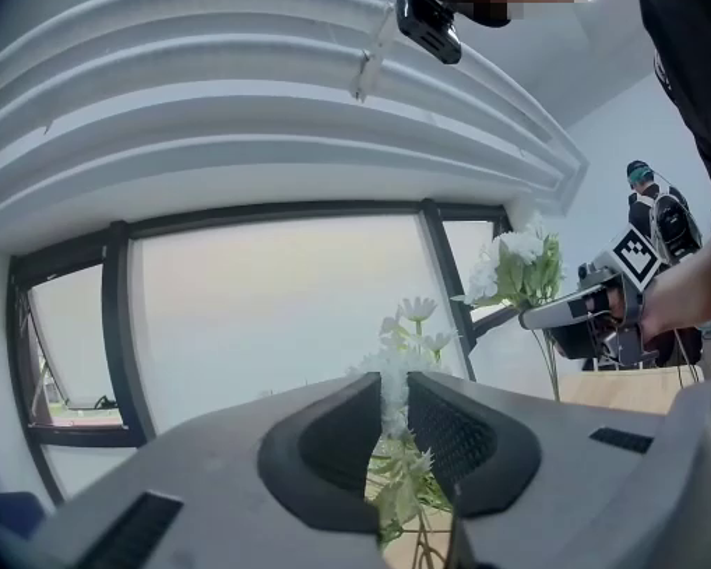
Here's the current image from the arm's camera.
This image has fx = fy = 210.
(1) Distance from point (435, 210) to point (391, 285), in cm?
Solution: 58.9
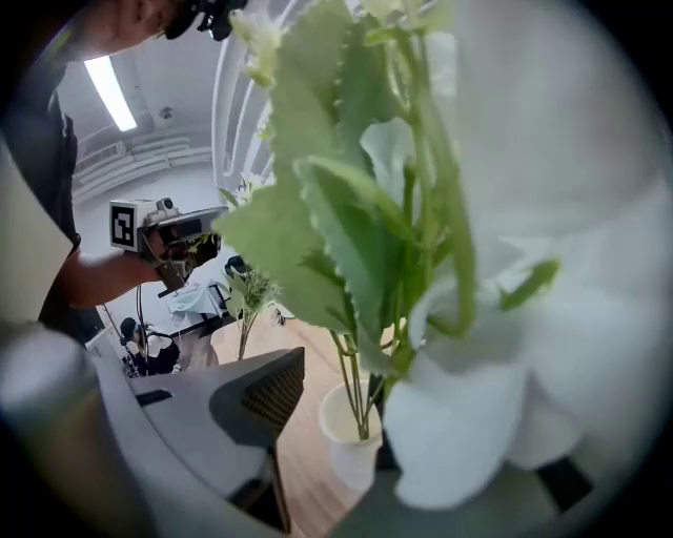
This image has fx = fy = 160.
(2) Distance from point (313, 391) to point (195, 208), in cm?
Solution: 263.7
